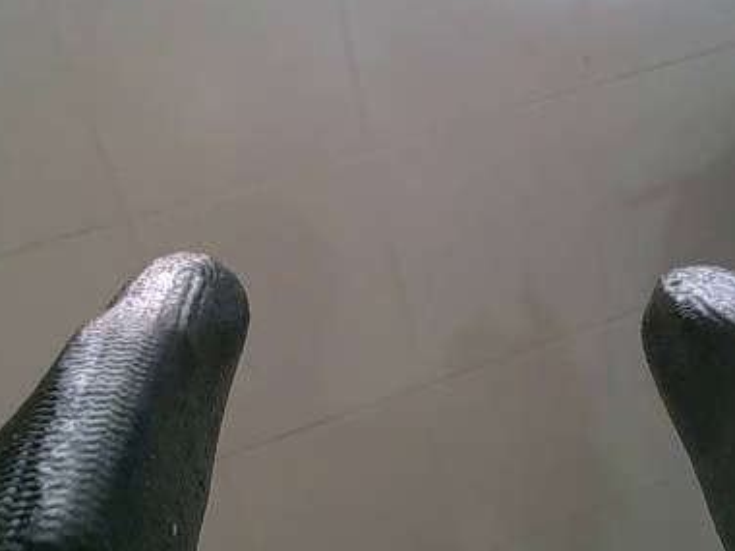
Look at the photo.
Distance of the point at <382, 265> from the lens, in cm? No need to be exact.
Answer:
66
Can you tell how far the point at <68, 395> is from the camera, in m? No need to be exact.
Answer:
0.07
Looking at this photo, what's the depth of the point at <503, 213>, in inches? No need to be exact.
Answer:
26
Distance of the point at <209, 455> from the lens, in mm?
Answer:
92
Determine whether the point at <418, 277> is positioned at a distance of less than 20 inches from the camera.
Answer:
No.
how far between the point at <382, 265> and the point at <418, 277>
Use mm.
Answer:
36
